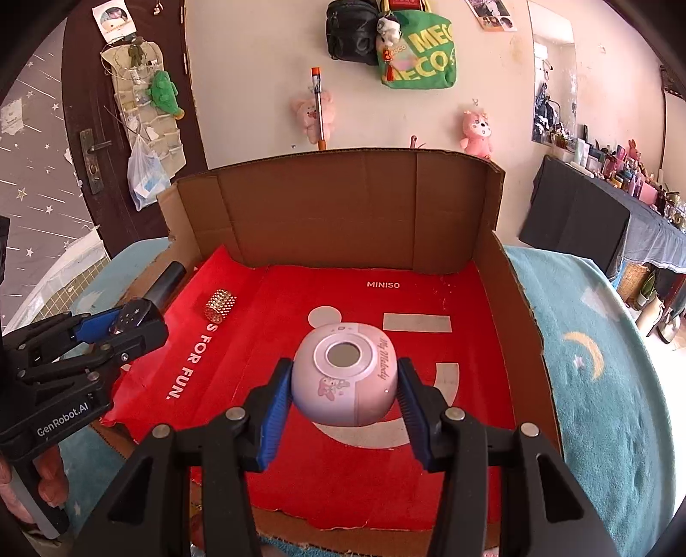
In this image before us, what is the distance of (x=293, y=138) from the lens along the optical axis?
1.099 meters

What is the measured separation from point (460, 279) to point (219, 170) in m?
0.289

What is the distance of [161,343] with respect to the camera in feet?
0.464

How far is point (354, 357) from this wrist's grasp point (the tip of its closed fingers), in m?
0.029

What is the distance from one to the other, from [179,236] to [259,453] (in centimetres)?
30.9

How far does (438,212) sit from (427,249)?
0.144ft

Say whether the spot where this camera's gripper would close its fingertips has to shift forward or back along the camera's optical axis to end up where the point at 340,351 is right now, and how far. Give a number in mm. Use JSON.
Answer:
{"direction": "back", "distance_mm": 24}

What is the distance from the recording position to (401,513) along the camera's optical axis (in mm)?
119

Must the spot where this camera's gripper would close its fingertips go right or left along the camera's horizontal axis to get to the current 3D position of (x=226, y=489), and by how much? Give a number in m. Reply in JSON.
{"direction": "left", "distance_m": 0.028}

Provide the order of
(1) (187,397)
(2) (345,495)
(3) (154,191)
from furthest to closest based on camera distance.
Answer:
(3) (154,191)
(1) (187,397)
(2) (345,495)

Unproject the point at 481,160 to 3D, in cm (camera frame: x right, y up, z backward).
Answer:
(12.1, 12.0, -18.5)

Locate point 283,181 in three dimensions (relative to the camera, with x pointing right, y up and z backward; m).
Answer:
(-0.061, 0.116, -0.240)

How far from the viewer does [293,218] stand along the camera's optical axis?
0.269 meters

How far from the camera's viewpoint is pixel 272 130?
107.3 centimetres

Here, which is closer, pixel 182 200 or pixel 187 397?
pixel 187 397

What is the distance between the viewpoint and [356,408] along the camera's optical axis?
0.092m

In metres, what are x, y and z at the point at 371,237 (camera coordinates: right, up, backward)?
(0.029, 0.063, -0.269)

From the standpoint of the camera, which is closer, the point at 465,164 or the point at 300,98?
the point at 465,164

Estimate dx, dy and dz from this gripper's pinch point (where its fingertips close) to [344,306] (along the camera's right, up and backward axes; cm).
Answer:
(-0.1, 2.8, -13.2)

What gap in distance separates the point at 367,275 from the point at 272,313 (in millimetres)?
111

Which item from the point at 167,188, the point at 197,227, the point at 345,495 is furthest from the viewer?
the point at 197,227

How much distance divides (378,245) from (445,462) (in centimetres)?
23.6

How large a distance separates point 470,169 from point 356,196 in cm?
11.2

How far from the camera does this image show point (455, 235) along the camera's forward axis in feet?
0.808

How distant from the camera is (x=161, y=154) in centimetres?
80.9

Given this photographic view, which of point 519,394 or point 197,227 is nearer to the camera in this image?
point 519,394

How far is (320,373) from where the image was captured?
0.324 feet
